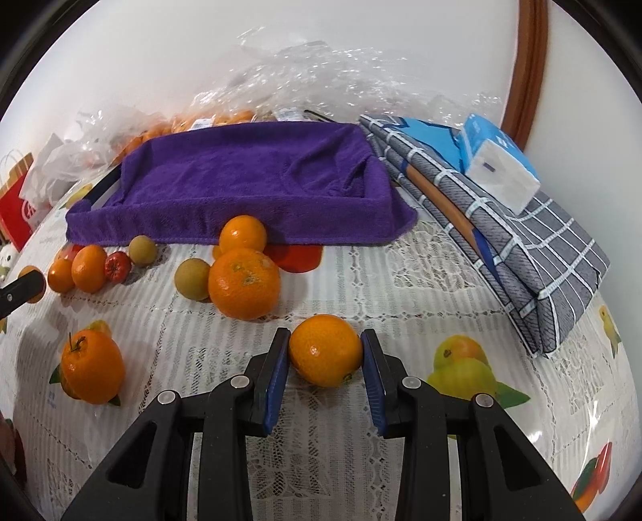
lens-to-small orange at pixel (325, 350) distance	0.098 metres
3D distance between the purple towel-lined tray at pixel (249, 176) and the small orange at pixel (325, 350)	0.211 metres
the small orange at pixel (325, 350) width estimate	0.031 metres
the purple towel-lined tray at pixel (249, 176) depth (from camera)	0.239 metres
